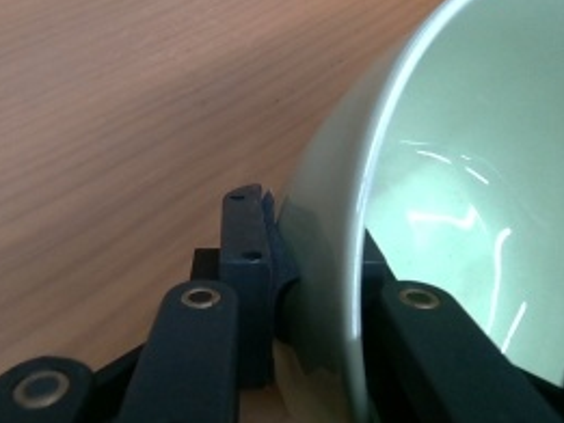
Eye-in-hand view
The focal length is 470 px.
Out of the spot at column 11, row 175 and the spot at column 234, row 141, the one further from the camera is the spot at column 234, row 141.
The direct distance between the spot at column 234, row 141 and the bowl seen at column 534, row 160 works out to 8.0 cm.
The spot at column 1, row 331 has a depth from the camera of 10.5 cm.
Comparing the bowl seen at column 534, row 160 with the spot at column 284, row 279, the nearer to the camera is the spot at column 284, row 279.
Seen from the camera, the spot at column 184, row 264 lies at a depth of 12.5 cm.
